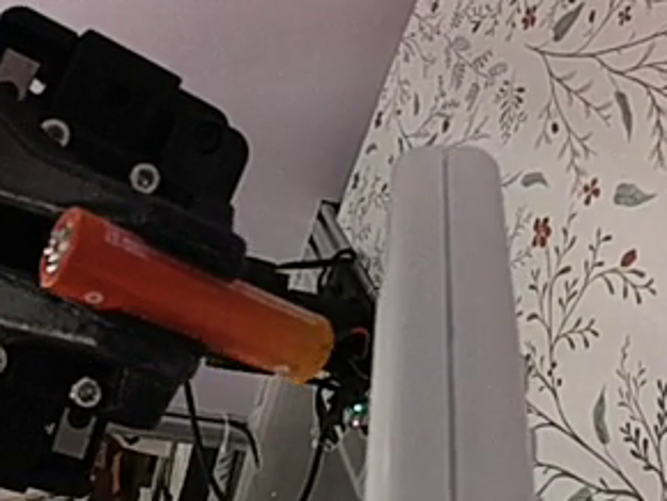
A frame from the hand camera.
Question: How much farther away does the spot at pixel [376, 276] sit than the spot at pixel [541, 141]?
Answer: 8.1 in

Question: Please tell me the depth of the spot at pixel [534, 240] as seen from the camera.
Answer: 17.5 in

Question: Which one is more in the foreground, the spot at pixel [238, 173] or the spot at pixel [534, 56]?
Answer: the spot at pixel [238, 173]

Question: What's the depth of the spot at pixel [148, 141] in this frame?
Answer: 7.0 in

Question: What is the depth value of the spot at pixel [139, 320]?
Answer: 3.8 in

